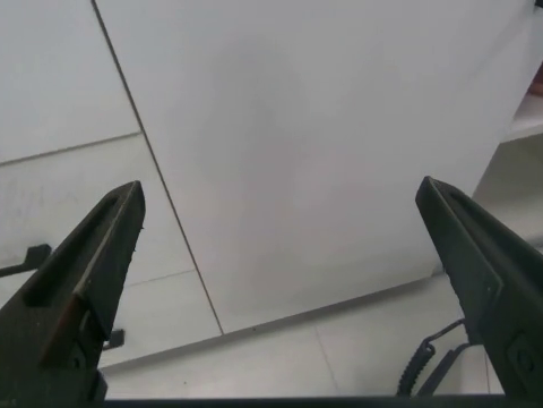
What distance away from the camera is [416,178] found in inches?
17.99

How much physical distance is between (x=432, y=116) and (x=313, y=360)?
1.686 feet

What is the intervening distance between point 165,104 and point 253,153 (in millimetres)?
96

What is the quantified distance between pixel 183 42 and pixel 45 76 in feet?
0.319

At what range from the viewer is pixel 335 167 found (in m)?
0.397

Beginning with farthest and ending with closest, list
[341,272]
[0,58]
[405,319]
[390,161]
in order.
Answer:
[405,319] → [341,272] → [390,161] → [0,58]

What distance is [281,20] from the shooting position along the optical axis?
0.873 ft

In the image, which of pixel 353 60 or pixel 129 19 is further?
pixel 353 60

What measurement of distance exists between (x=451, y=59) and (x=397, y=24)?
0.249 ft

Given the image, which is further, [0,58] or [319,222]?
[319,222]

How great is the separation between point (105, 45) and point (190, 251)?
0.825ft

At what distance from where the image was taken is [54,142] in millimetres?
285

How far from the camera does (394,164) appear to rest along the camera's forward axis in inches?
16.68

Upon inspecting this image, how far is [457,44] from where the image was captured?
0.328 metres

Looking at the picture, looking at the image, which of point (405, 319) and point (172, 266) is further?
point (405, 319)

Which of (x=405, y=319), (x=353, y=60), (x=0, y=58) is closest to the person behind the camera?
(x=0, y=58)

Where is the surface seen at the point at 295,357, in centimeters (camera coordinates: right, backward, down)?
(4.6, -71.7, 29.5)

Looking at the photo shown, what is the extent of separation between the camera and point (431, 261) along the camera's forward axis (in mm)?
657

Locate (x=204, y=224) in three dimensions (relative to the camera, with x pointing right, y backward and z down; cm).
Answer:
(-7.5, -40.6, 2.3)

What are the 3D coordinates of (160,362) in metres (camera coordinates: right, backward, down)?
(-0.221, -0.721, 0.311)

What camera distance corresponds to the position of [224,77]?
0.936 feet

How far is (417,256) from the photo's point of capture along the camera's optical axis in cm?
62.4

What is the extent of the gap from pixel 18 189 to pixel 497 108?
47.6 cm
